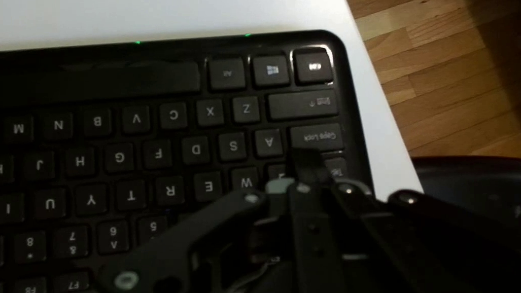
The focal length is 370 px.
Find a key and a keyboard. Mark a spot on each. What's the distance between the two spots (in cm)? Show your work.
Key: at (114, 228), depth ≈ 17.9 cm
Keyboard: at (78, 142), depth ≈ 18.7 cm
Difference in the image plane ≈ 4.6 cm
Depth difference = 18.7 − 17.9 = 0.8 cm
Straight-line distance = √(difference in the image plane² + depth difference²) = √(4.6² + 0.8²) = 4.7 cm
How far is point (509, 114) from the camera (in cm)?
102.8
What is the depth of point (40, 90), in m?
0.188
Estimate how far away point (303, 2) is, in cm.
22.5
